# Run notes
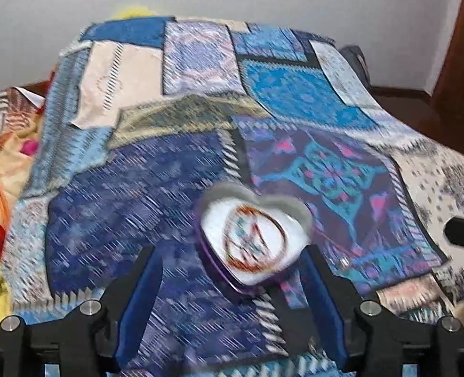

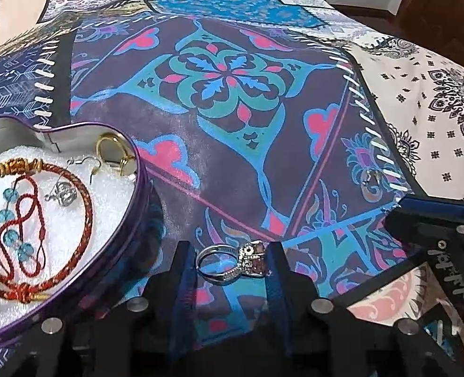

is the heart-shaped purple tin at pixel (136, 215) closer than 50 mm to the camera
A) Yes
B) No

B

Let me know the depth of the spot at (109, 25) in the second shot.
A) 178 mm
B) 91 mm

A

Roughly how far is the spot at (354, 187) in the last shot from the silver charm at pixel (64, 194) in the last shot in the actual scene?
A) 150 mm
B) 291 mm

A

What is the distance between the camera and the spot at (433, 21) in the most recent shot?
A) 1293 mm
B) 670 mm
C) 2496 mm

A

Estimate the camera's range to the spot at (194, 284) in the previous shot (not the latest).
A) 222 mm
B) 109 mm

A

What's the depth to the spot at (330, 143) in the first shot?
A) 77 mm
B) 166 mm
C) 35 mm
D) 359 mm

D

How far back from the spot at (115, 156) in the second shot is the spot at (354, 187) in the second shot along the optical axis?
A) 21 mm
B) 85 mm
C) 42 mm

C

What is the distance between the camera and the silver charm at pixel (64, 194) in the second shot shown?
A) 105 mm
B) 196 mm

A

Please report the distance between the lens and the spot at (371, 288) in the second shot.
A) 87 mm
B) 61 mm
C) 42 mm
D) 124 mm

D

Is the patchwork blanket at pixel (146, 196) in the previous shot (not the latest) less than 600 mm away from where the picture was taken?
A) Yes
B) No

A

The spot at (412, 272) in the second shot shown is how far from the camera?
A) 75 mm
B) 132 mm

B

